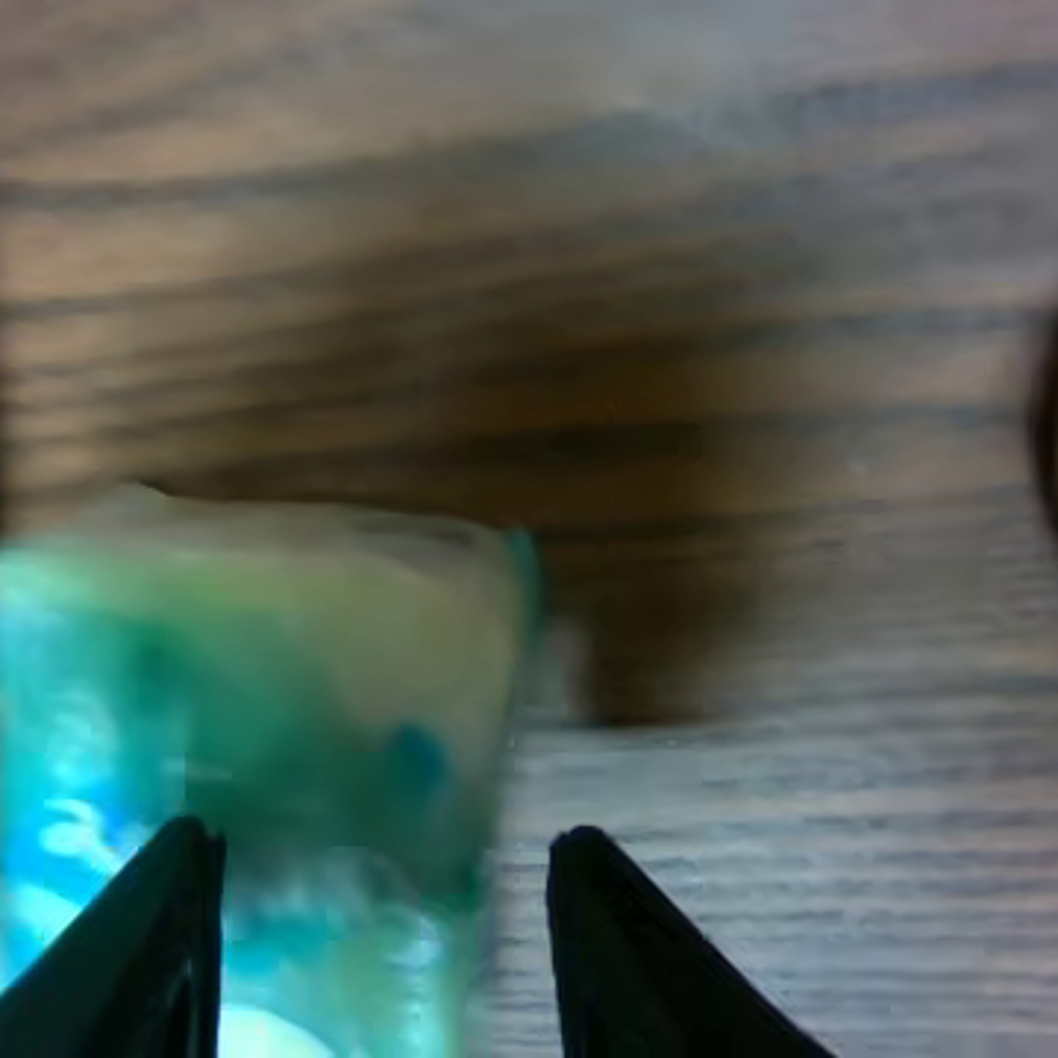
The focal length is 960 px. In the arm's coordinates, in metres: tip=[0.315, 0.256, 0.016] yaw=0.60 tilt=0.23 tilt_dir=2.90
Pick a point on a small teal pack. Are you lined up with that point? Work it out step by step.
Small teal pack: at (260, 739)
Spot straight below the gripper: (409, 874)
Gap right in the picture ~ -0.015 m
Gap up in the picture ~ 0.014 m
Picture right, in the arm's axes = (cos(yaw), sin(yaw)) = (cos(0.60), sin(0.60)) = (0.825, 0.565)
Picture up, in the arm's axes = (-sin(yaw), cos(yaw)) = (-0.565, 0.825)
Move = gap right * picture right + gap up * picture up = -0.015 * (0.825, 0.565) + 0.014 * (-0.565, 0.825) = (-0.020, 0.003) m
New position = tip + move = (0.315, 0.256) + (-0.020, 0.003) = (0.295, 0.259) m
Length of the move = sqrt((-0.020)**2 + 0.003**2) = 0.02022 m
Lined up (within 0.02 m)? 0.02022 >= 0.02, so no
